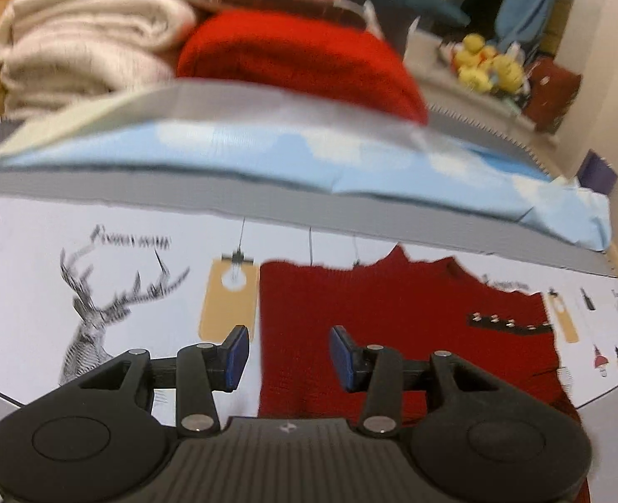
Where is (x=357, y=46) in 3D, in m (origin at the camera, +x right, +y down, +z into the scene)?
(0.105, -0.422, 0.535)

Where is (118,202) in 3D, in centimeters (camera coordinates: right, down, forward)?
(-29.0, -7.7, 40.8)

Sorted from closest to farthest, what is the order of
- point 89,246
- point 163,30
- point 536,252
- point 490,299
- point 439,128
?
point 89,246 → point 490,299 → point 163,30 → point 536,252 → point 439,128

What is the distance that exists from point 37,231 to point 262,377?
39.5 cm

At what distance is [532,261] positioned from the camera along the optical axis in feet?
1.759

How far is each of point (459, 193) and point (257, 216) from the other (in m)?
0.431

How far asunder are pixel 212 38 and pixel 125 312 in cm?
51.1

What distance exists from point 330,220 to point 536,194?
66.8 cm

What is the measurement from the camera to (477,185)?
640 millimetres

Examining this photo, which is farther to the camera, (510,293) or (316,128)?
(316,128)

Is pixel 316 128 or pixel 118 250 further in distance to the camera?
pixel 316 128

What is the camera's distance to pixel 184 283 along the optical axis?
34.2cm

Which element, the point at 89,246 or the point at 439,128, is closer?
the point at 89,246

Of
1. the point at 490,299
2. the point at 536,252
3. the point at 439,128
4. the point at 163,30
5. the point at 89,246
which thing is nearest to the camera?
the point at 89,246

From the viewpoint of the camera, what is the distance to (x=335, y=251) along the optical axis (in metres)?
0.433

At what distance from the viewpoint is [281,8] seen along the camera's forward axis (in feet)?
1.741

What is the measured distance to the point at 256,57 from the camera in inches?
19.98

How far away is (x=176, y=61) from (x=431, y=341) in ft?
2.367

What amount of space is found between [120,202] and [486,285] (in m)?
0.574

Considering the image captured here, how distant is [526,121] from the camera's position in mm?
1078

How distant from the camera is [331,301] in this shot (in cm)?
35.2

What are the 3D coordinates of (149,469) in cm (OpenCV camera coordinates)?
(-2.9, 4.0, 4.1)

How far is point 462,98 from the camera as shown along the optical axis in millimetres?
1058
